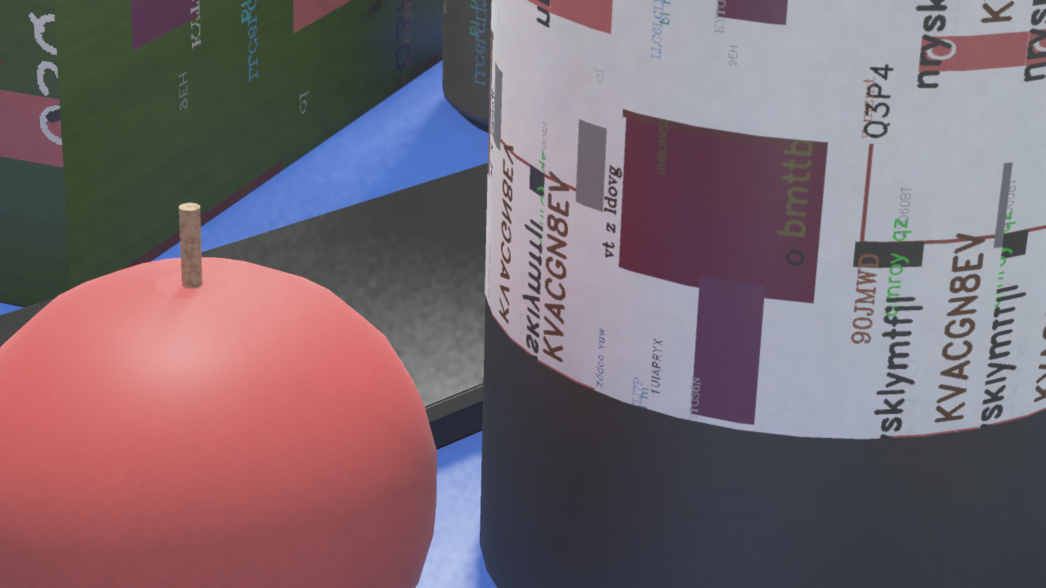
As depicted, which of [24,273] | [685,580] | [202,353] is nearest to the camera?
[202,353]

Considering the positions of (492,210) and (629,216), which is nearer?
(629,216)

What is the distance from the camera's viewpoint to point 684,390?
0.273 meters

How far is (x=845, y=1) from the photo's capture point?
24.8 centimetres

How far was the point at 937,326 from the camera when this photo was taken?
0.266 metres

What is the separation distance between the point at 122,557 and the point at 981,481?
10.6 cm

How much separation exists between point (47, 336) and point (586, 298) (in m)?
0.066

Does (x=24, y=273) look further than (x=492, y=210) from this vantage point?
Yes

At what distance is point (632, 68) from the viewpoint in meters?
0.261

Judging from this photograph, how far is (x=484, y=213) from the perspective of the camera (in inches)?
16.57

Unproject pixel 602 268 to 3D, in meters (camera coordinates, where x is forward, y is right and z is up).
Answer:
(0.274, 0.010, 0.003)

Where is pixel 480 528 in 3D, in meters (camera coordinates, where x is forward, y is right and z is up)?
(0.322, -0.006, -0.034)

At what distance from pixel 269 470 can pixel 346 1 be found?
237 mm

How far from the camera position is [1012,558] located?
0.940 feet

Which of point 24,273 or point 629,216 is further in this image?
point 24,273

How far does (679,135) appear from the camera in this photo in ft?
0.855

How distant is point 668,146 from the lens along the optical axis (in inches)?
10.31

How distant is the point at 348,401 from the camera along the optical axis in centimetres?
26.2

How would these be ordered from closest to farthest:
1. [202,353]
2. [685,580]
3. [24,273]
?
1. [202,353]
2. [685,580]
3. [24,273]

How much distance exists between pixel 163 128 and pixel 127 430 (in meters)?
0.166

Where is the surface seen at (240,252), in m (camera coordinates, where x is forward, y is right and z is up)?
(0.400, -0.051, 0.007)

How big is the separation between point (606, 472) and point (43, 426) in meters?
0.072

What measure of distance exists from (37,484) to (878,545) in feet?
0.338
